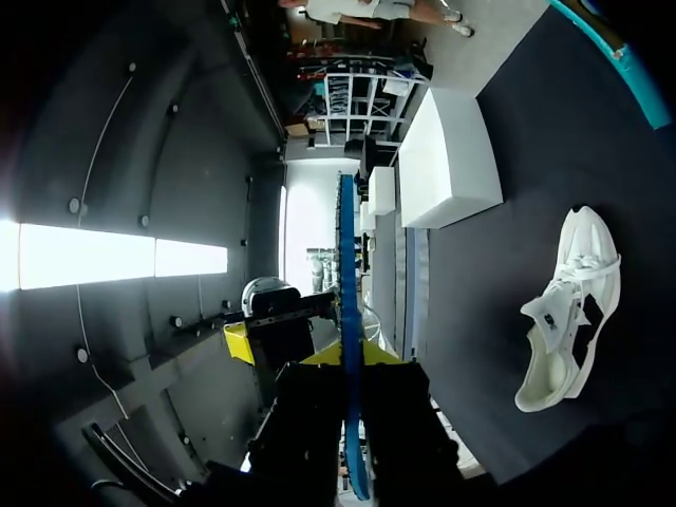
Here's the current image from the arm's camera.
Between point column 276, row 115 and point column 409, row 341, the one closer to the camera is point column 409, row 341.
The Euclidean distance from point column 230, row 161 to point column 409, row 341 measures 4.22 metres.
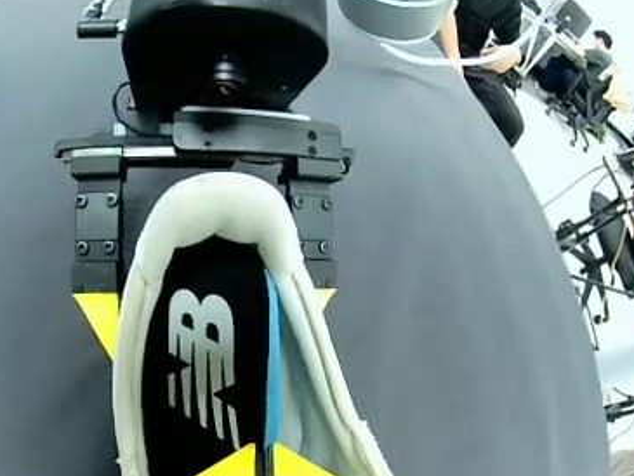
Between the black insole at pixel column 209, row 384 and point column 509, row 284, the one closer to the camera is the black insole at pixel column 209, row 384.
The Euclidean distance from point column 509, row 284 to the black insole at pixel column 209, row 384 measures 0.29 metres.
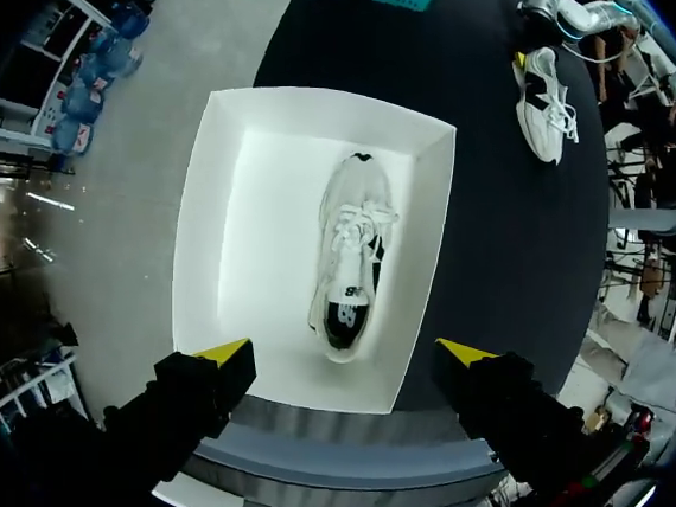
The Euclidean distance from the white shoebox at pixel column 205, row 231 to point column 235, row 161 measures 0.13 metres.
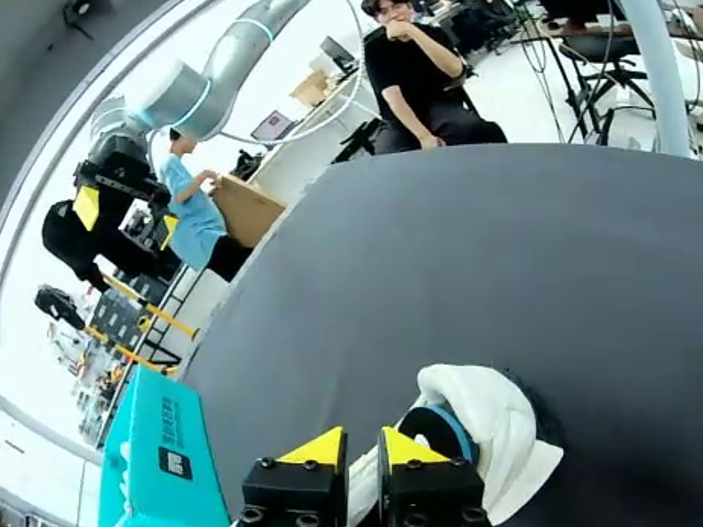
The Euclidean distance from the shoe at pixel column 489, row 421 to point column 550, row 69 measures 2.89 metres.
